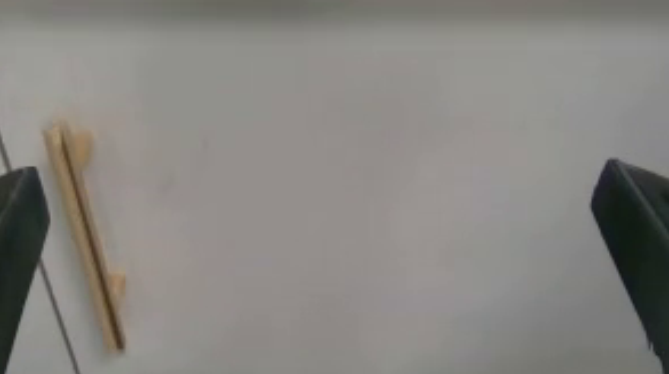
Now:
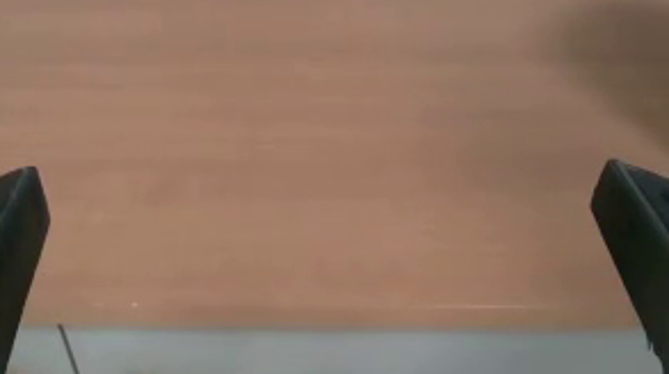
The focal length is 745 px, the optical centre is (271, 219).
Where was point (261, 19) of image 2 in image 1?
out of view
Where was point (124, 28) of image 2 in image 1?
out of view
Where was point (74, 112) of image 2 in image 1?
out of view
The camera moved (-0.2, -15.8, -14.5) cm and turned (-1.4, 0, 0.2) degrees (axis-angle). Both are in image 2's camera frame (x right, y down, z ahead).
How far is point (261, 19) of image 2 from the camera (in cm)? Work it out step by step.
In image 1: out of view, so can't triangulate
Depth by eye ≈ 61.9 cm
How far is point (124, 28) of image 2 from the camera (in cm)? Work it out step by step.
In image 1: out of view, so can't triangulate
Depth by eye ≈ 60.8 cm
